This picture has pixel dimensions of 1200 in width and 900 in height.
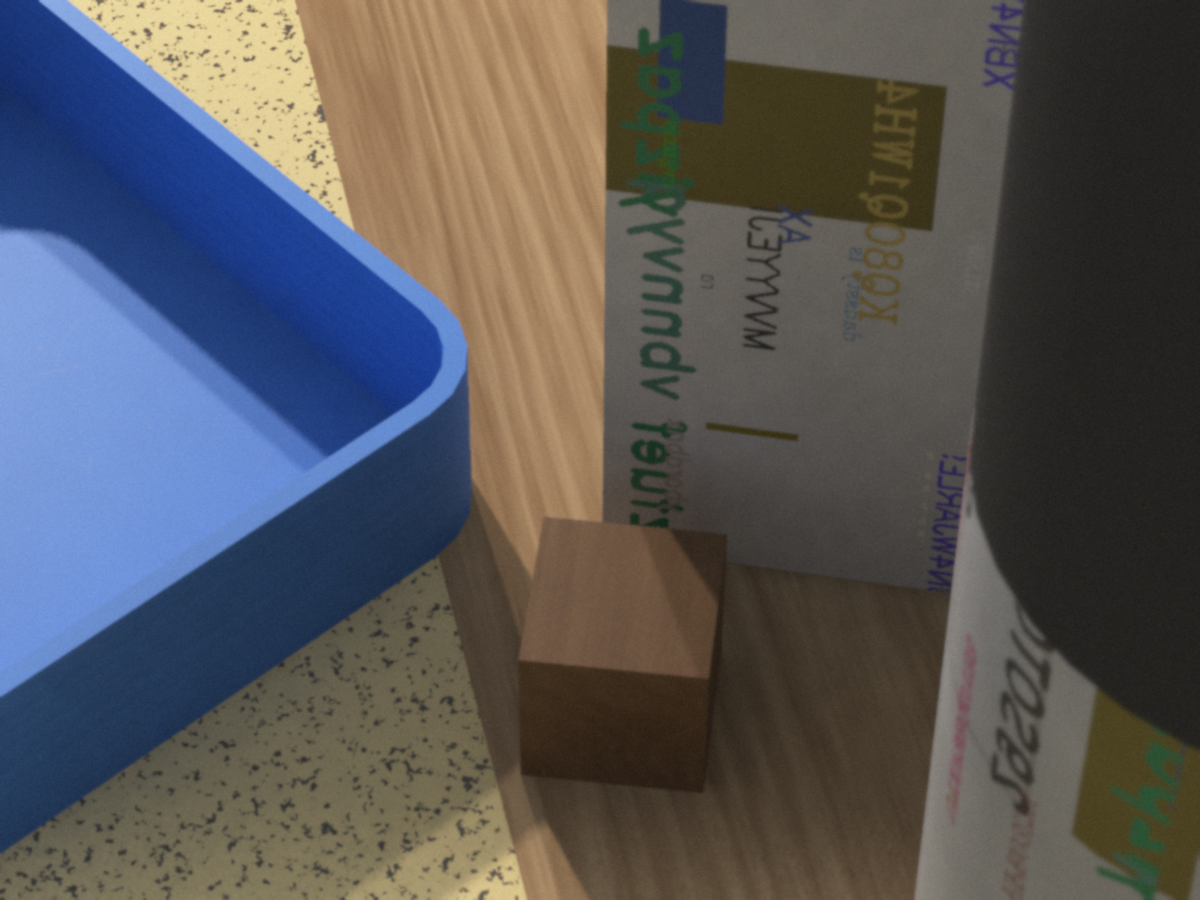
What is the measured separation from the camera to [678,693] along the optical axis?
0.548 m

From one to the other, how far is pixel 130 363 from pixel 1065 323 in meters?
0.293

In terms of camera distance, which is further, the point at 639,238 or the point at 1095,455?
the point at 639,238

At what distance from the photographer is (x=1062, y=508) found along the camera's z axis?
1.222 ft

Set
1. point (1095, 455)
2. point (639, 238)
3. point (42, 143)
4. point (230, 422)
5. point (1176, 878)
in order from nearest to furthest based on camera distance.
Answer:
point (1095, 455) < point (1176, 878) < point (639, 238) < point (230, 422) < point (42, 143)

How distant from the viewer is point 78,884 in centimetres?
55.4

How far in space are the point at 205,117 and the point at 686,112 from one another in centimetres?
12.2

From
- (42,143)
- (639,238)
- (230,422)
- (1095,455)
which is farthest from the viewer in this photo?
(42,143)

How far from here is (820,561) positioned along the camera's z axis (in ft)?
1.941

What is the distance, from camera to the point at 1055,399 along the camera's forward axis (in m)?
0.365

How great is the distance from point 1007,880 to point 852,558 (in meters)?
0.172

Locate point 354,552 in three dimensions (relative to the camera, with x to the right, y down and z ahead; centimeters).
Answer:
(-3.9, 1.6, 57.9)

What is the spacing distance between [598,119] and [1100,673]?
303 millimetres

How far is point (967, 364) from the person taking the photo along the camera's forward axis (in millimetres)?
552

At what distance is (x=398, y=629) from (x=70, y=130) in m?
0.126

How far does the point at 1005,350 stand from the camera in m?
0.376

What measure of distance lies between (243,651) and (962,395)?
11.9 centimetres

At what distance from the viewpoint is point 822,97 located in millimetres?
517

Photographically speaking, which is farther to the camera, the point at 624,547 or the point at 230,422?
the point at 230,422

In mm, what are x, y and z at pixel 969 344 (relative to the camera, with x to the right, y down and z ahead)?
(56, -16, 549)

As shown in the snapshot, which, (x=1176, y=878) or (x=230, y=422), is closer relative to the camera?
(x=1176, y=878)

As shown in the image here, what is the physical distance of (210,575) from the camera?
554 mm

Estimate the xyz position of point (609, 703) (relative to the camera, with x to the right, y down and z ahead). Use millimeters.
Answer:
(1, 38, 552)
